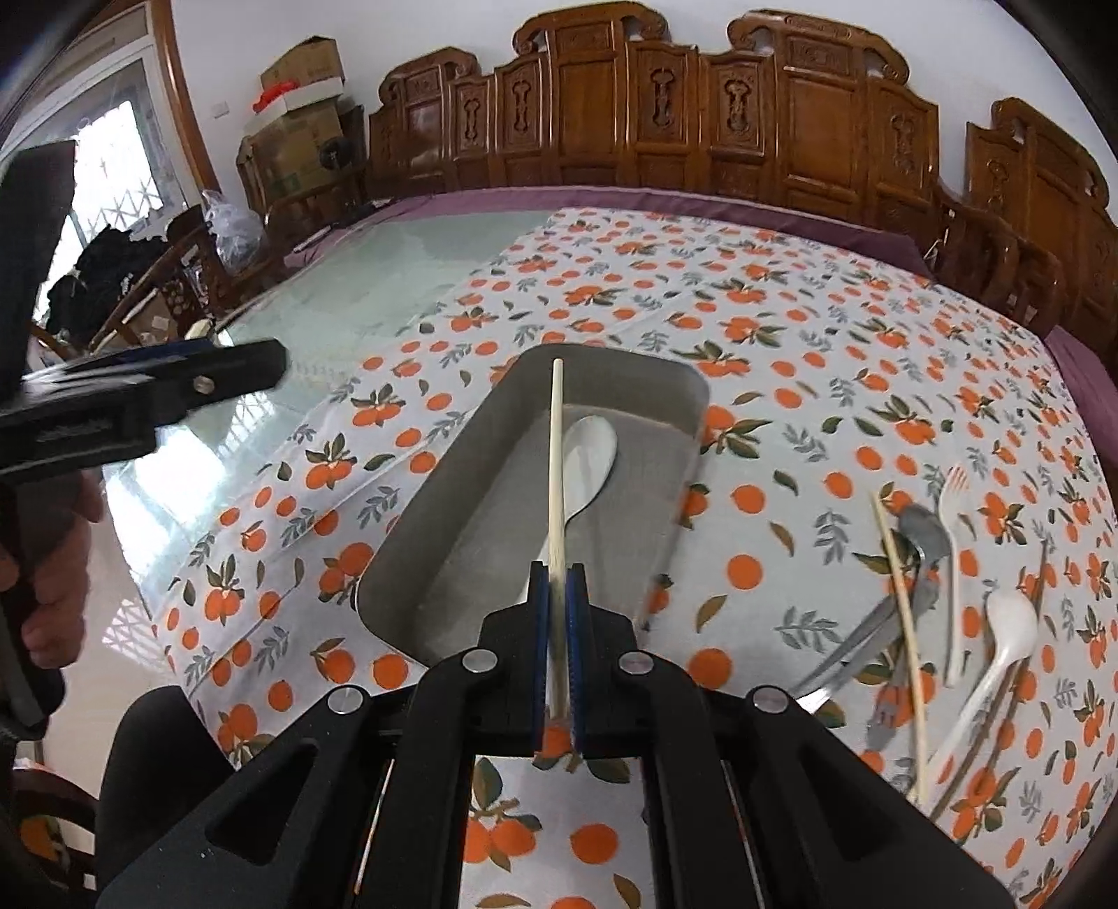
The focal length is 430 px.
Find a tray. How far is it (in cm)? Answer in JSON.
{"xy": [463, 544], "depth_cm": 24.8}
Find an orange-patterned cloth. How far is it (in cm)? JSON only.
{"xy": [852, 377], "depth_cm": 29.7}
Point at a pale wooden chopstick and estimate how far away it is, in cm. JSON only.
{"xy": [902, 604], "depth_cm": 17.6}
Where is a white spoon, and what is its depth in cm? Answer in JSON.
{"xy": [592, 440], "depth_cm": 27.6}
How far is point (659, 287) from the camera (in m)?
0.41
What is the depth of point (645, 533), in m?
0.24
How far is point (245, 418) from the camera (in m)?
0.40
